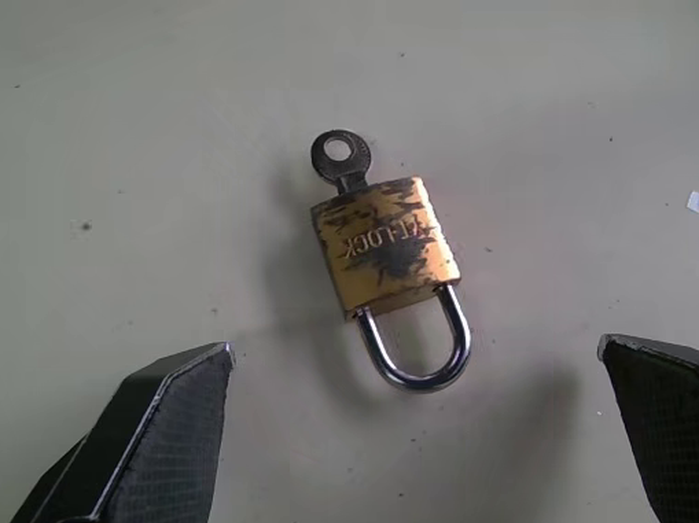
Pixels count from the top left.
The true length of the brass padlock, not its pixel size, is 58 mm.
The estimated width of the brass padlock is 22 mm.
